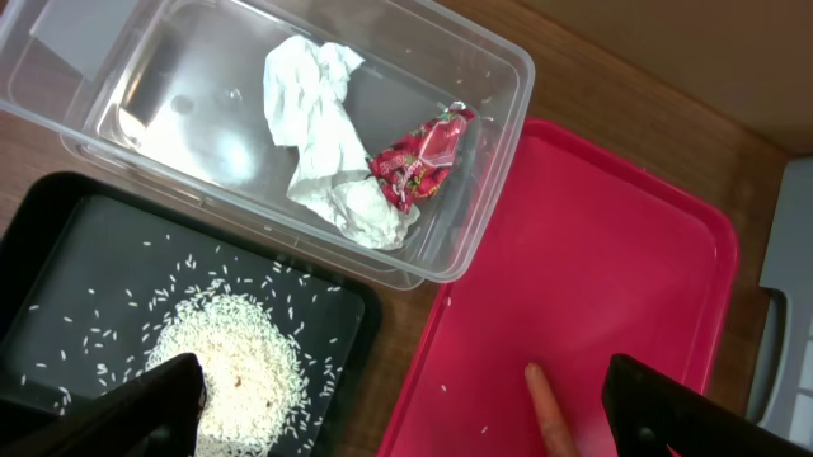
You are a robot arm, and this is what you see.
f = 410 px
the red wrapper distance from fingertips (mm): 272
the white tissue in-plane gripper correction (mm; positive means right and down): [-80, -41]
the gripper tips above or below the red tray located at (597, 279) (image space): below
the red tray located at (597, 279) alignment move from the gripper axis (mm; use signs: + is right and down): [192, 156]
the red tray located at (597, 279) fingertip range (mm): 374
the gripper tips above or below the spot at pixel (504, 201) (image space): below
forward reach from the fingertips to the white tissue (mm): 286
